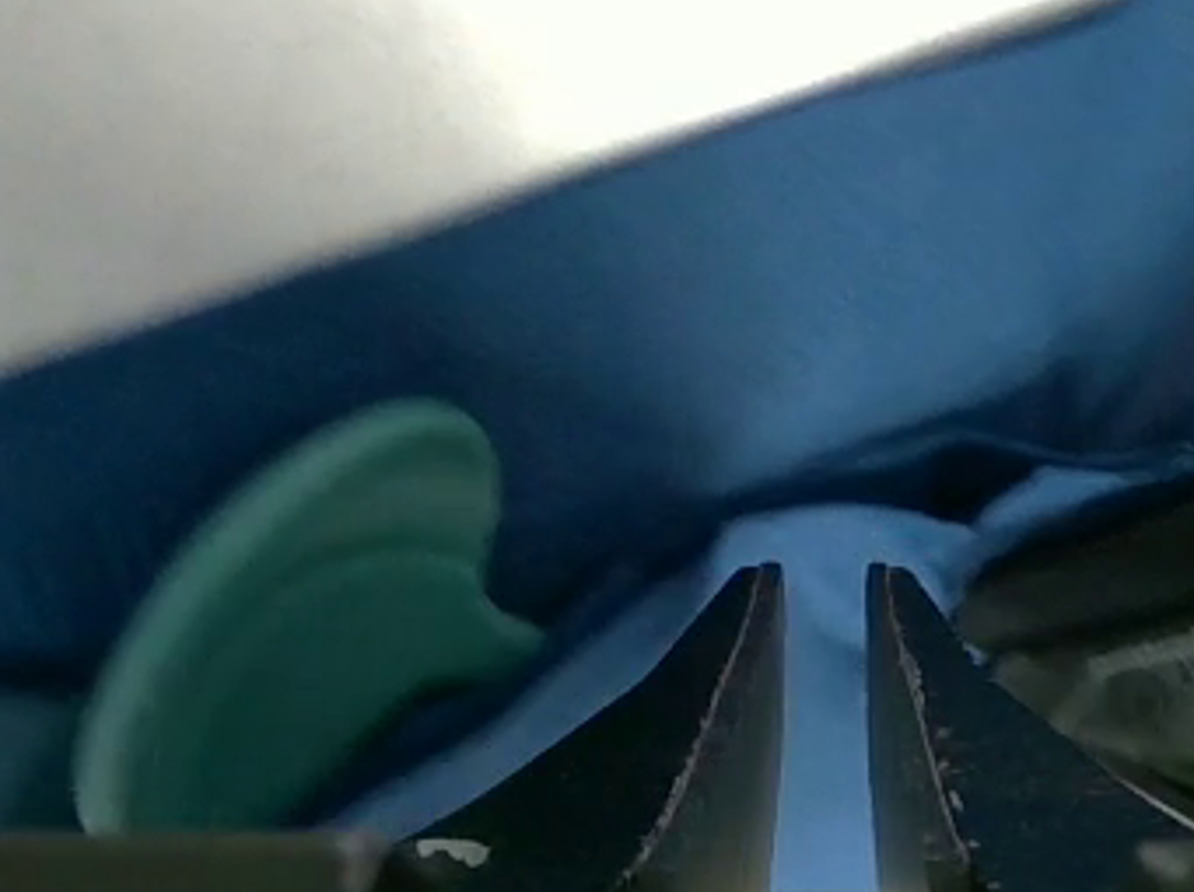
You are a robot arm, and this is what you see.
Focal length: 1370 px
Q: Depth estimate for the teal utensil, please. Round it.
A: ~11 centimeters
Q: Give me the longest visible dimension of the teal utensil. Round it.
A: ~4 centimeters
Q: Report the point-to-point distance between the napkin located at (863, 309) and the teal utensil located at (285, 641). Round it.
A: ~7 centimeters
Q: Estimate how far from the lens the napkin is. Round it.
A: ~15 centimeters
